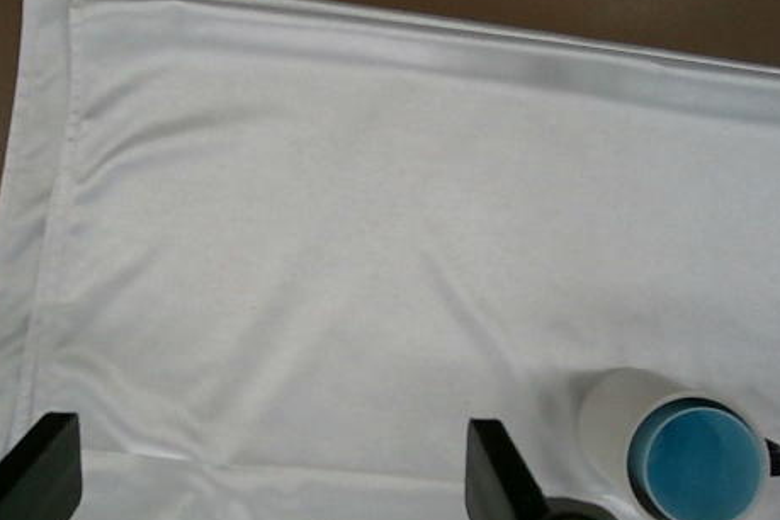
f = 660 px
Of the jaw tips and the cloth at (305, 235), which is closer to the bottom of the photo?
the jaw tips

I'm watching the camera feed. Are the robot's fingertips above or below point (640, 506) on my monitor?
above

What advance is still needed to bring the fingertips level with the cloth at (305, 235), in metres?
0.345

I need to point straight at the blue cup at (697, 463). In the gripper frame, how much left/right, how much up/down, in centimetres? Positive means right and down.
(26.8, 14.0)

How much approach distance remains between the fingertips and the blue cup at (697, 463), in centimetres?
26.7

